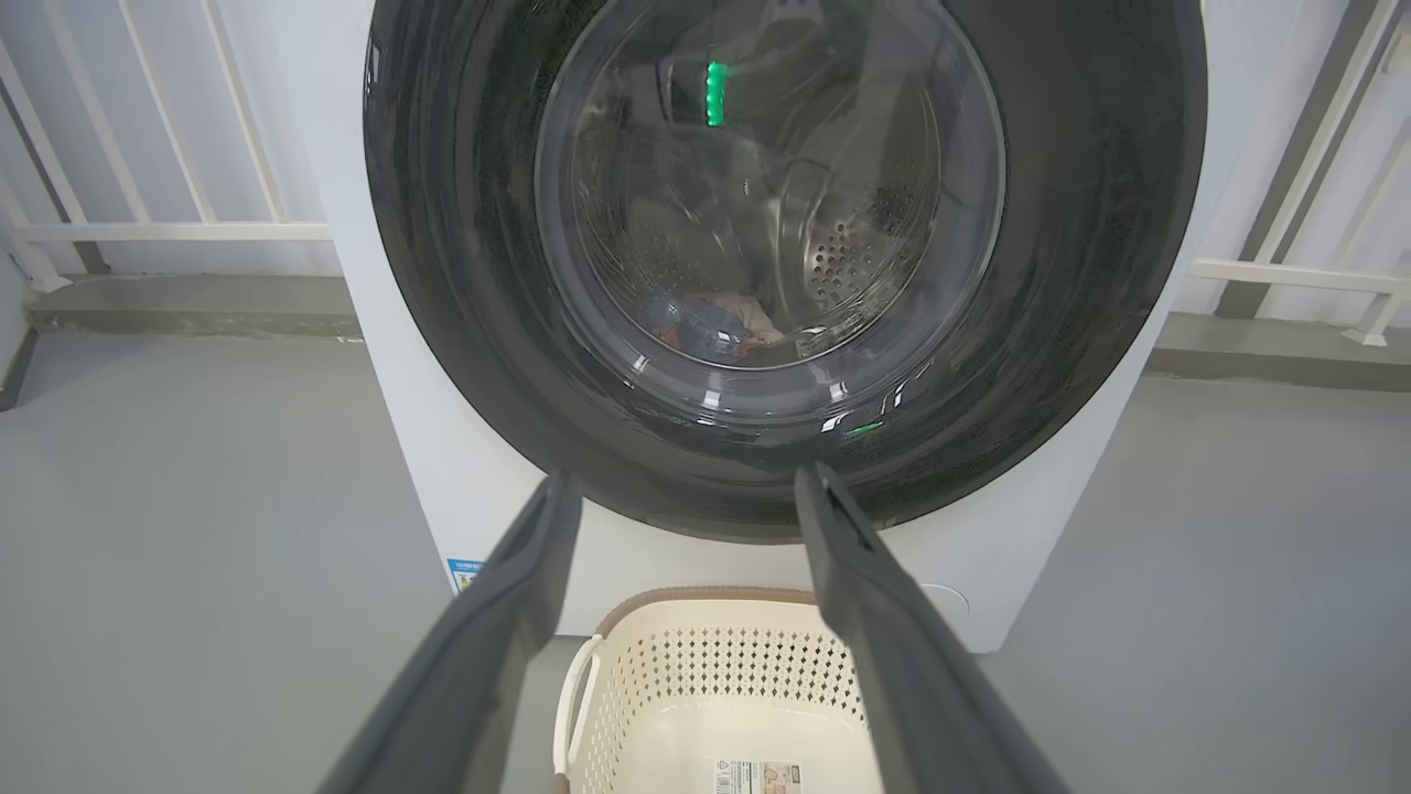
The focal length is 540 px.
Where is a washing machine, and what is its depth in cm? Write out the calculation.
Location: (756, 235)
Endpoints: (362, 325), (1160, 325)
Span in pixels = 1160 − 362 = 798 px
Real span ≈ 55.9 cm
Depth = focal length × real span / span in pixels = 540 × 55.9 / 798 = 37.8 cm
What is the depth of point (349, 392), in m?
0.956
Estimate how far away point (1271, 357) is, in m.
1.142
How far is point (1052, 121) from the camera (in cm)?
27.3
